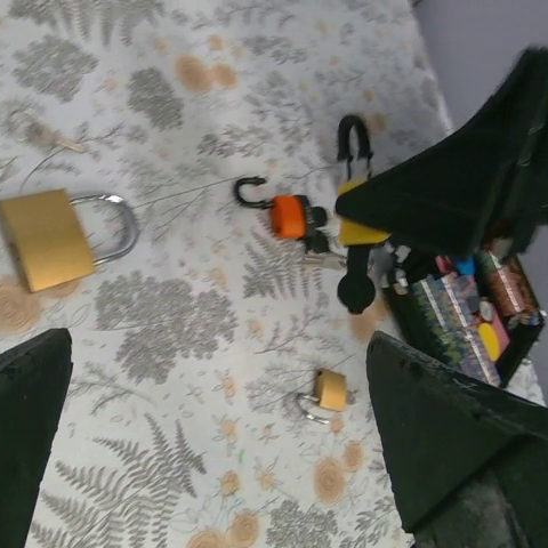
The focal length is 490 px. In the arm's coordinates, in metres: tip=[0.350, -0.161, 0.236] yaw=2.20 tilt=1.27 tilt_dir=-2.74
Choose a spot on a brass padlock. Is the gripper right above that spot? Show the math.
Brass padlock: pixel (49, 246)
Going straight down, the gripper lands at: (22, 395)
Offset right in the picture ≈ 0.001 m
Offset up in the picture ≈ 0.100 m
Picture right, in the arm's axes = (cos(yaw), sin(yaw)) = (cos(2.20), sin(2.20)) = (-0.589, 0.808)
Picture up, in the arm's axes = (-sin(yaw), cos(yaw)) = (-0.808, -0.589)
Move = offset right * picture right + offset up * picture up = 0.001 * (-0.589, 0.808) + 0.100 * (-0.808, -0.589) = (-0.081, -0.058) m
Goal = tip + move = (0.350, -0.161) + (-0.081, -0.058) = (0.269, -0.219) m
Length of the move = sqrt((-0.081)^2 + (-0.058)^2) = 0.100 m
Lined up (within 0.02 m)? 0.100 >= 0.02, so no
